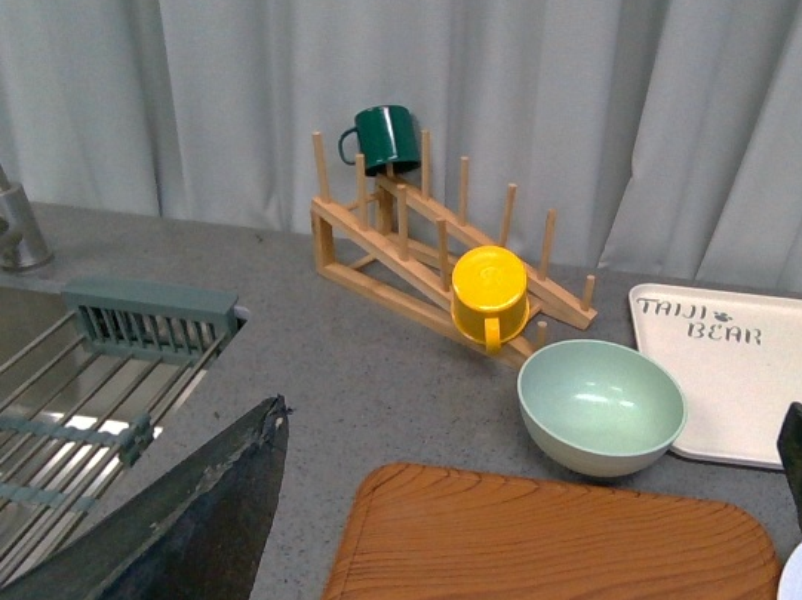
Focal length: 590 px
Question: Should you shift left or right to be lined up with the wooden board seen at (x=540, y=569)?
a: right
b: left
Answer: a

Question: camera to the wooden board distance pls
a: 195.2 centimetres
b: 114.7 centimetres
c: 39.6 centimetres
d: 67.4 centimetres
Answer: c

